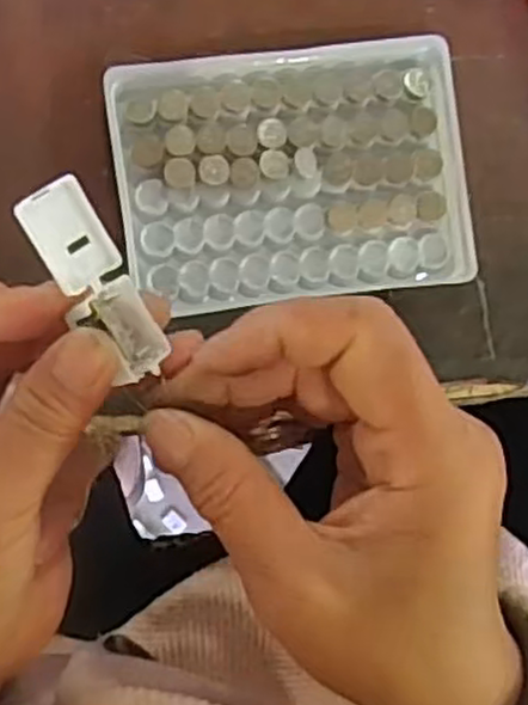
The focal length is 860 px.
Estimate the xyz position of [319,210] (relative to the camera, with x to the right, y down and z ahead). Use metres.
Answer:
(0.020, -0.053, 0.327)

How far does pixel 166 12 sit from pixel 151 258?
0.094m

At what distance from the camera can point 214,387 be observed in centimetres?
23.6

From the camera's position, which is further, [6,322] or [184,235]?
[184,235]

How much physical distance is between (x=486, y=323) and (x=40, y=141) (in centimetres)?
18.4

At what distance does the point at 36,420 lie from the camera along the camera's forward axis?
0.720 ft

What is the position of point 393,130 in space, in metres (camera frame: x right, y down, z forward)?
(0.048, -0.083, 0.330)

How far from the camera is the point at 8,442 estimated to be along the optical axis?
0.727 feet

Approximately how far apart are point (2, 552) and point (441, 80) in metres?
0.234

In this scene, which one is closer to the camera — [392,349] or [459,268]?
[392,349]

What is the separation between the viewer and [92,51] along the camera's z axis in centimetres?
31.9

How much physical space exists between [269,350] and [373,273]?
12.6 centimetres

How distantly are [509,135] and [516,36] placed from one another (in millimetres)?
39

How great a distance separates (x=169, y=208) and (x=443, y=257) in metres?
0.107

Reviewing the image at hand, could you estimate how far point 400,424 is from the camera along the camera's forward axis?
0.691 ft

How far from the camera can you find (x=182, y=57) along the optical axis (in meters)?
0.327

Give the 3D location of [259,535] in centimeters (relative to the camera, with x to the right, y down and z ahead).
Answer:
(-0.1, 4.6, 21.9)

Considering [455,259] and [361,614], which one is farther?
[455,259]

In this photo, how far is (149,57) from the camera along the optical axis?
32.3cm

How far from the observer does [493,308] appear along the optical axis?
343 millimetres

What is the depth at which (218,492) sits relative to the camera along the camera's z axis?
0.223 m
